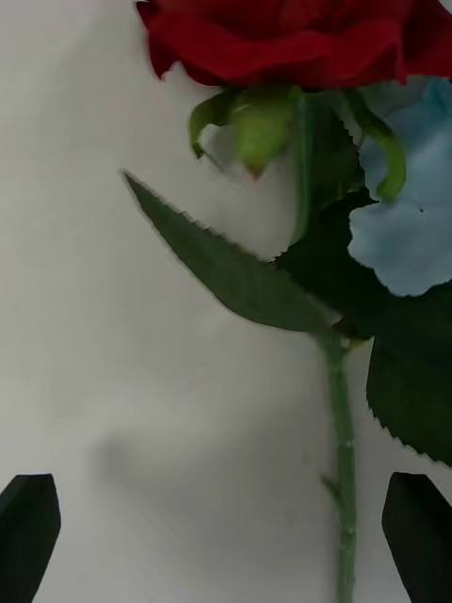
Depth estimate for the spot at pixel (x=111, y=559), please. Give it in centimetres. Answer in JSON. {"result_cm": 14.0}
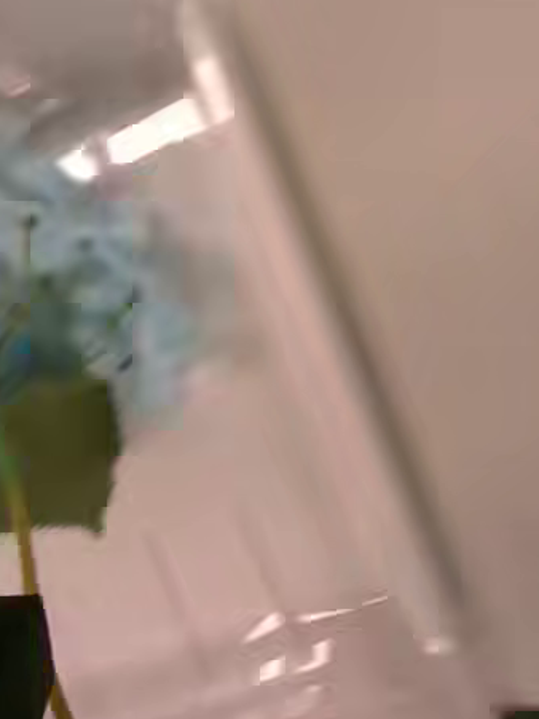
Depth estimate for the spot at pixel (x=61, y=161), please. Give it in centimetres. Answer in JSON. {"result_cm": 29.0}
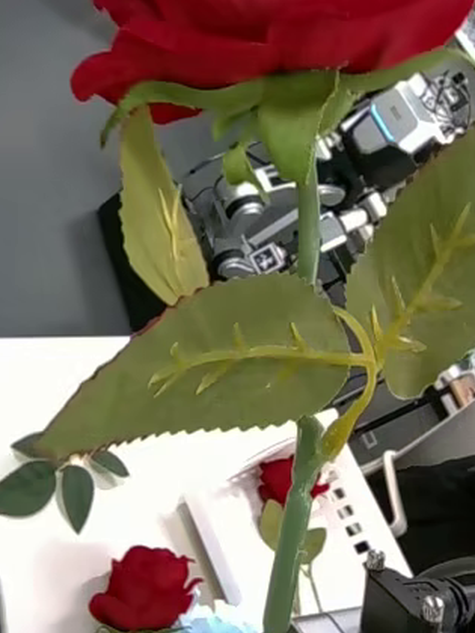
Depth estimate for the spot at pixel (x=106, y=195), please. Give it in centimetres. Answer in JSON. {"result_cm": 245.6}
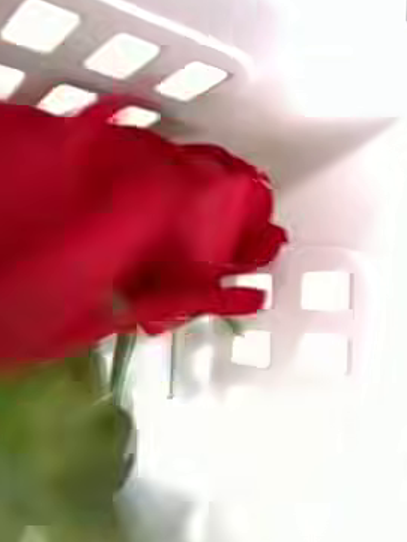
Depth estimate for the red rose at pixel (x=53, y=234), please. Give it in centimetres. Answer in JSON. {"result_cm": 15.5}
